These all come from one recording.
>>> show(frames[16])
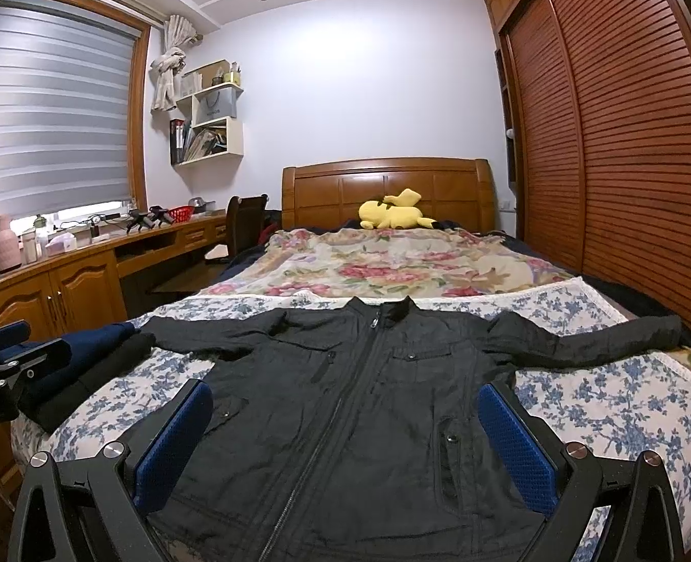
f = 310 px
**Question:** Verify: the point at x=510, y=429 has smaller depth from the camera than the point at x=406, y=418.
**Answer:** Yes.

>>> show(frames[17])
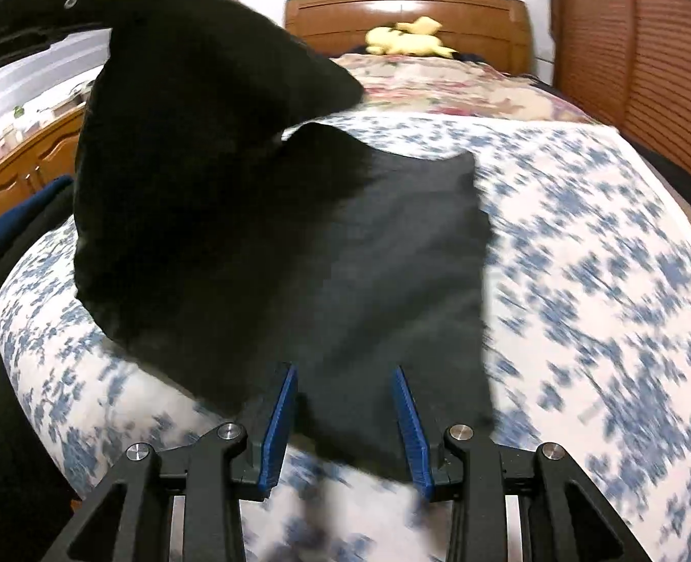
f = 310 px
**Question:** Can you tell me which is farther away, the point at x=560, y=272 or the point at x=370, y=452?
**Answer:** The point at x=560, y=272.

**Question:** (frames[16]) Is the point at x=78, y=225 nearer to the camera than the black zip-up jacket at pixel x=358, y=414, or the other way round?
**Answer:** The black zip-up jacket at pixel x=358, y=414.

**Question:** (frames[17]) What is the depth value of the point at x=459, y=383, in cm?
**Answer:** Approx. 12.2 cm.

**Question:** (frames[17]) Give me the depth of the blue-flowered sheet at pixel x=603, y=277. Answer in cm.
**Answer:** Approx. 17.2 cm.

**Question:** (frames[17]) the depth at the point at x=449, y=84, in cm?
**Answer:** Approx. 87.4 cm.

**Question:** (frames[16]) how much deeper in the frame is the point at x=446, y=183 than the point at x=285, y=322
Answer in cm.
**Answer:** Approx. 121.7 cm.

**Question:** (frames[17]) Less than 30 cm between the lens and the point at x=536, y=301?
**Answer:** Yes.

